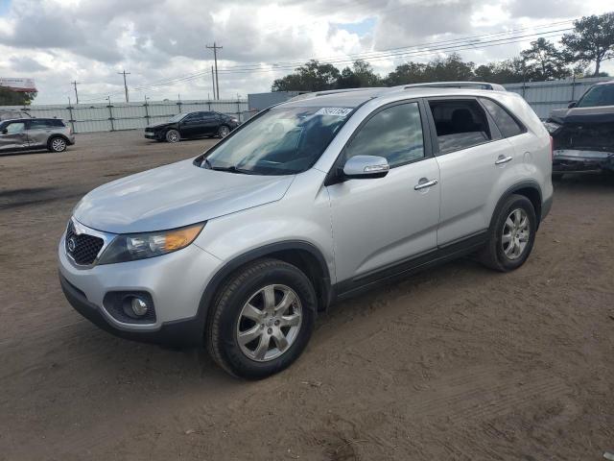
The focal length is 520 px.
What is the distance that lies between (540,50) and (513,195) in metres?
62.6

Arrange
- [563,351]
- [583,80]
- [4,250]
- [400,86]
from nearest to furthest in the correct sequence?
1. [563,351]
2. [400,86]
3. [4,250]
4. [583,80]

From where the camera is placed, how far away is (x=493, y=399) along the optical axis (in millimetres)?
3039

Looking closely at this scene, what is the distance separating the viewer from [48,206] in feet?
30.2

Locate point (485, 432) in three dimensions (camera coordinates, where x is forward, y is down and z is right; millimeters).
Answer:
(2750, 1062, 941)

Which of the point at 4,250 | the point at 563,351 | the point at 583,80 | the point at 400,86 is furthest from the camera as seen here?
the point at 583,80

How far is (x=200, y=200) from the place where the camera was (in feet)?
10.5

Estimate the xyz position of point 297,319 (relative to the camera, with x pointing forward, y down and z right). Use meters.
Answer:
(3.41, 0.58, -0.06)

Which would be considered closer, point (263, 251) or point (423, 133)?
point (263, 251)

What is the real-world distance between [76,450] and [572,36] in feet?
227

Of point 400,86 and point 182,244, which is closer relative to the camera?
point 182,244

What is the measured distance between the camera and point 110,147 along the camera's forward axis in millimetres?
23391

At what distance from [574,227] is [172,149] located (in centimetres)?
1693

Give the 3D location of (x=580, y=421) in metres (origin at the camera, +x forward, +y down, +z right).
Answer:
(2.82, 1.03, 1.48)

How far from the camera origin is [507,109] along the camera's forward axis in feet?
16.1

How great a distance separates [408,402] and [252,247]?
1.28 m

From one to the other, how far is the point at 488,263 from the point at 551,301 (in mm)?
700

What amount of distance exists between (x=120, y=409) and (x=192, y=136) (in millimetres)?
23543

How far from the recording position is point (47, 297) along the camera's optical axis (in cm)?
486

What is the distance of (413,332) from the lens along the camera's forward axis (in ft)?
12.8

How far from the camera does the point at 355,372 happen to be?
3396 mm

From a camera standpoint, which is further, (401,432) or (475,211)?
(475,211)

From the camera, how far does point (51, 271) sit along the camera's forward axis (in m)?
5.62
